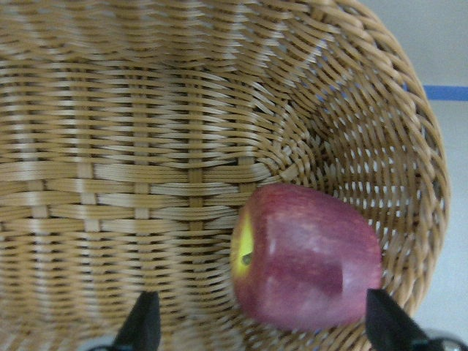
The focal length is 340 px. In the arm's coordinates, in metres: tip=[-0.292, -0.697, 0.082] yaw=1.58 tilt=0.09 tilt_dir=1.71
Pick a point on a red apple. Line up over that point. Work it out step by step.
Red apple: at (306, 265)
Where the gripper would land: (257, 290)
Gap right in the image ≈ 0.023 m
Gap up in the image ≈ 0.013 m
Image right, in the arm's axes = (cos(yaw), sin(yaw)) = (cos(1.58), sin(1.58)) = (-0.009, 1.000)
Image up, in the arm's axes = (-sin(yaw), cos(yaw)) = (-1.000, -0.009)
Move = gap right * image right + gap up * image up = 0.023 * (-0.009, 1.000) + 0.013 * (-1.000, -0.009) = (-0.013, 0.023) m
Goal = tip + move = (-0.292, -0.697) + (-0.013, 0.023) = (-0.305, -0.674) m
Length of the move = sqrt((-0.013)^2 + 0.023^2) = 0.026 m
Lined up before moving (within 0.02 m)? 0.026 >= 0.02, so no
